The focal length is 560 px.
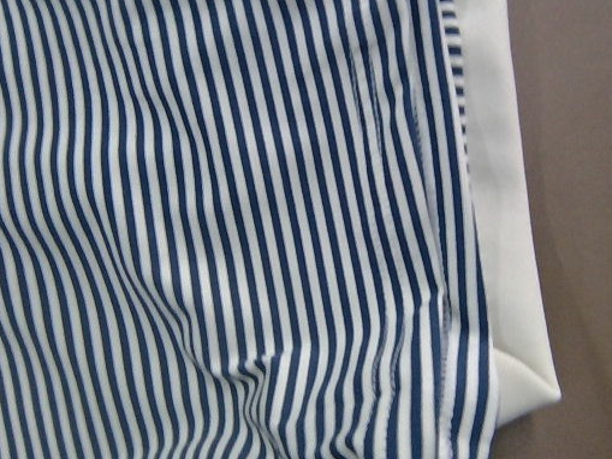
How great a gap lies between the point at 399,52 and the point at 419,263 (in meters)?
0.07

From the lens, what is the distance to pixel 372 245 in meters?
0.20

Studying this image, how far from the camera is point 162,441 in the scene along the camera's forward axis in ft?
0.68

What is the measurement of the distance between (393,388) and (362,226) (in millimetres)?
57

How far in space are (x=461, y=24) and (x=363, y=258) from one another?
3.53 inches

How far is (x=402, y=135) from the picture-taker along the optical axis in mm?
193

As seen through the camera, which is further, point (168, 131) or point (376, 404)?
point (168, 131)

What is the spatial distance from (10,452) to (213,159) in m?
0.14

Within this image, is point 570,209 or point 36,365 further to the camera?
point 36,365

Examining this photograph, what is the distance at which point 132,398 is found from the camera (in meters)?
0.21

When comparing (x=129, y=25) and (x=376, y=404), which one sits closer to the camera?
(x=376, y=404)

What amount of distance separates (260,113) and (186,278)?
0.215 ft

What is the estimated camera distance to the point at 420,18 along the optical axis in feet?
0.63

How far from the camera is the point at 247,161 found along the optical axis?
0.20 metres

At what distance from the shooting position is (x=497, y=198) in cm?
19.2

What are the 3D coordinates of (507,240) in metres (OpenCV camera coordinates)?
(0.071, 0.004, 0.191)

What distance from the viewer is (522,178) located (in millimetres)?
191

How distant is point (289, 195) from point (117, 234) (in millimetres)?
65

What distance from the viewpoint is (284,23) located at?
20.1 centimetres

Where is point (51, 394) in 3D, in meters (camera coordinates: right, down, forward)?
(-0.095, 0.062, 0.214)

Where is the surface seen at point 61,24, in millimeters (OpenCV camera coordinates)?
(-91, -77, 213)
